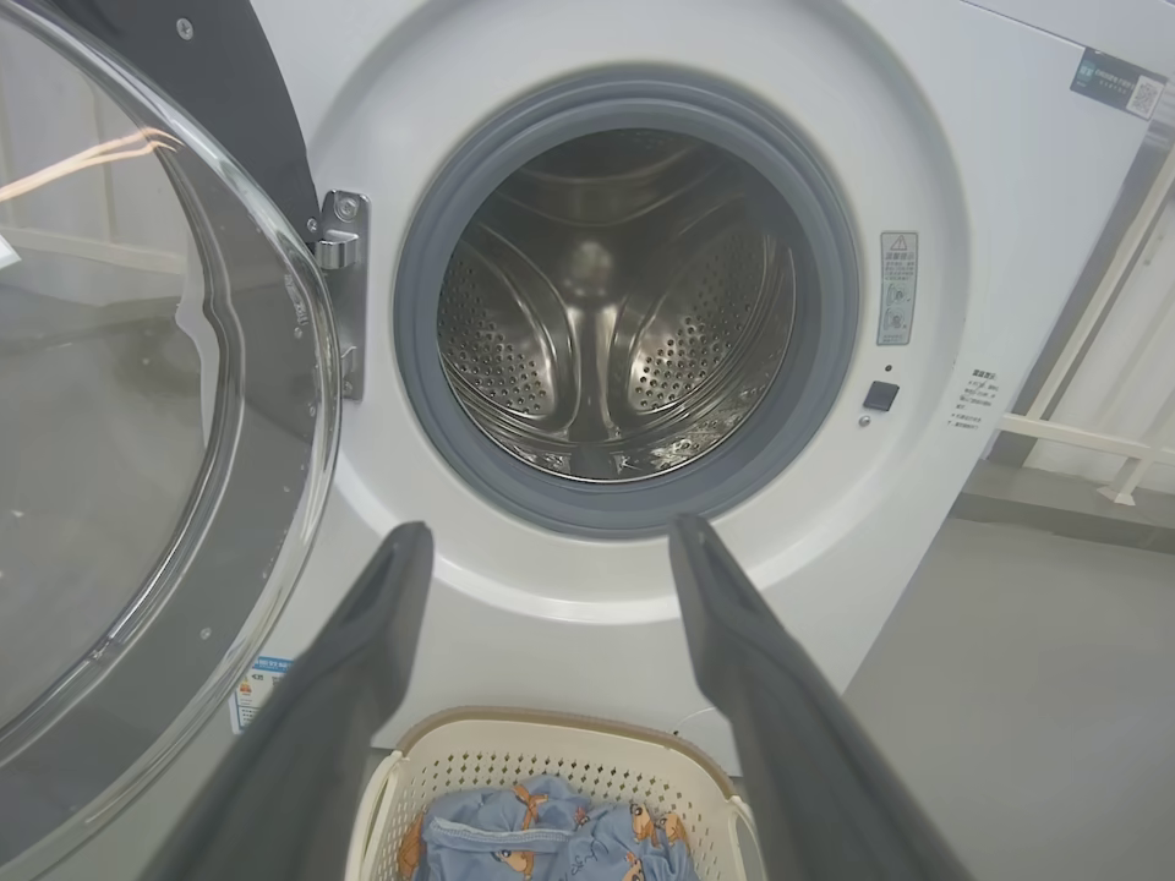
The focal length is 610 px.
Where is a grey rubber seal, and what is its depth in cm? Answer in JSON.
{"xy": [679, 102], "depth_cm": 34.8}
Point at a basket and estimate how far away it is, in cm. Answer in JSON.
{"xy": [477, 748], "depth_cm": 51.2}
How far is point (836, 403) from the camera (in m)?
0.448
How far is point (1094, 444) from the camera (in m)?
1.287
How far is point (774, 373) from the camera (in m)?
0.467
